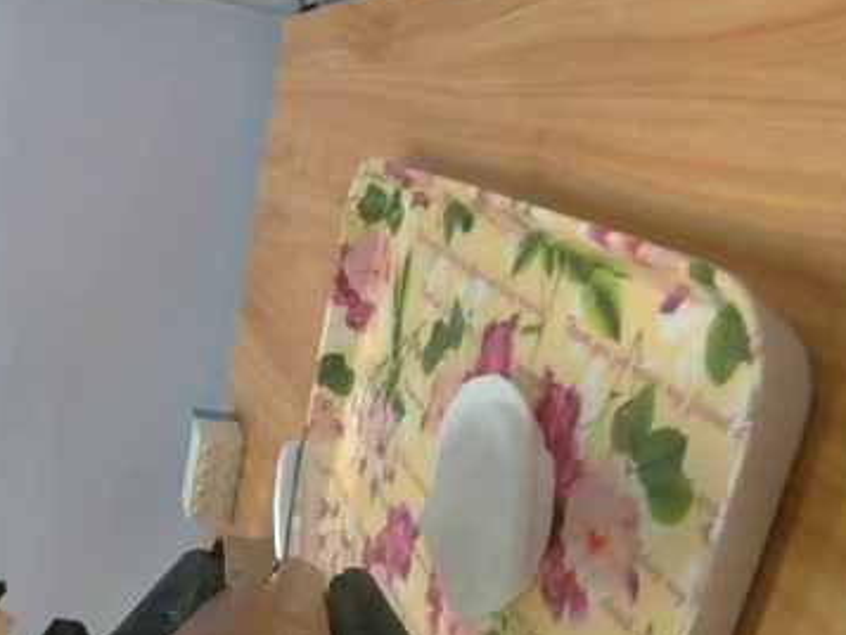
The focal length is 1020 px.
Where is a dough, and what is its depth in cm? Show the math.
Pixel: (486, 520)
Edge pixels: (467, 619), (512, 387)
Apparent size = √((512 − 467)² + (619 − 387)²) = 236 px
True size ≈ 6.8 cm
Depth = focal length × true size ÷ apparent size = 1020 × 6.8 ÷ 236 = 29.4 cm
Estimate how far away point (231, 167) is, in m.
0.80
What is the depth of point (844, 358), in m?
0.18
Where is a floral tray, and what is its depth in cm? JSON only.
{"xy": [501, 287], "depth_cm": 31.2}
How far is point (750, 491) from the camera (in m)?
0.18
